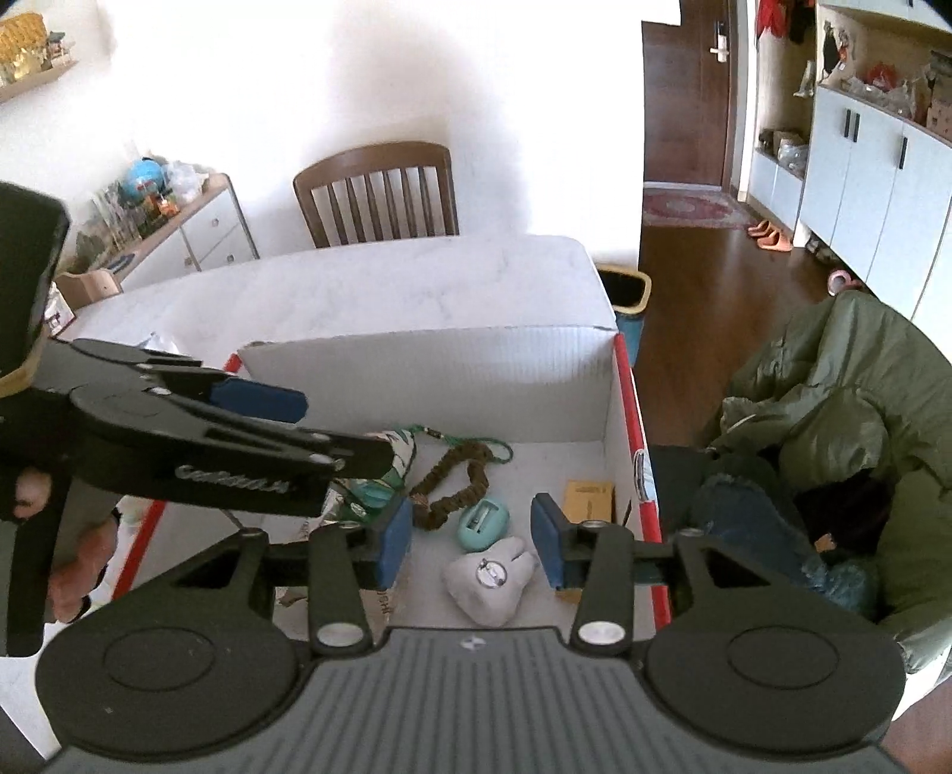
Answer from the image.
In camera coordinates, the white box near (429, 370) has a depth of 30.2 cm.
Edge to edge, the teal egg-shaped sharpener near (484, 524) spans 3.8 cm.
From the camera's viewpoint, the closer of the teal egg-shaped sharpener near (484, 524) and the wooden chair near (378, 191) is the teal egg-shaped sharpener.
